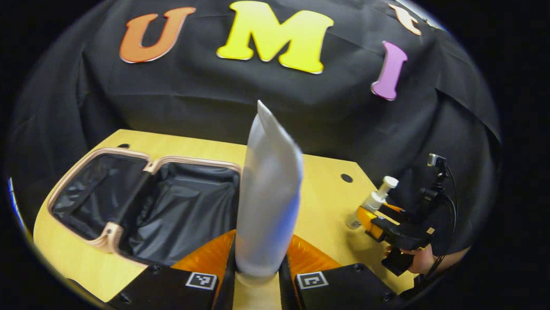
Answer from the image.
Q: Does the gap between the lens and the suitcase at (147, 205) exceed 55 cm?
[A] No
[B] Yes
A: A
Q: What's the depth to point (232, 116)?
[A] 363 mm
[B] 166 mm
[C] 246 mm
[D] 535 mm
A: D
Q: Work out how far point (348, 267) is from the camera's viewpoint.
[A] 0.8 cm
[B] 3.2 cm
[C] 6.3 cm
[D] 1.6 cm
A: C
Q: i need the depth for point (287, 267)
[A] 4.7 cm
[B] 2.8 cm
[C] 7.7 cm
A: C
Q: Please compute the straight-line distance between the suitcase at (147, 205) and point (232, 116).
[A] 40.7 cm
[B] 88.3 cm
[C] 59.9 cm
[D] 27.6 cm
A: A
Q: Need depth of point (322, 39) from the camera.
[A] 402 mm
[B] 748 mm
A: A
